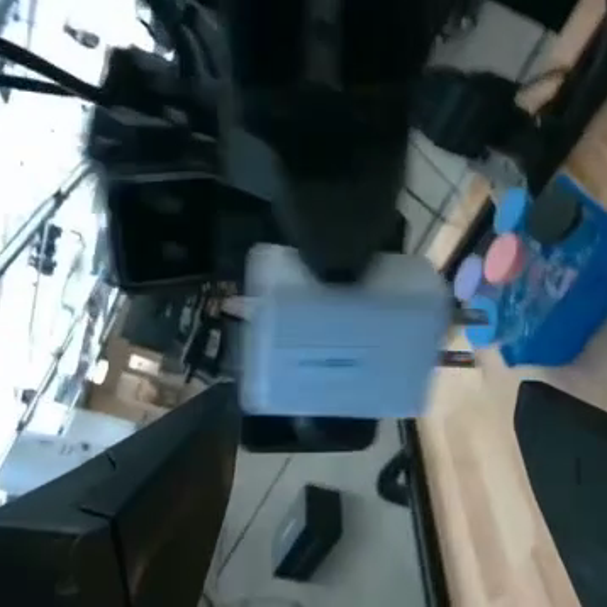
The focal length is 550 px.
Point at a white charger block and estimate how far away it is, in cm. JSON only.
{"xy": [343, 343], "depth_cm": 12.2}
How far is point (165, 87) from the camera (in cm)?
24.2
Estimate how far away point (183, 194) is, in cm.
20.4
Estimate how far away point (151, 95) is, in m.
0.24
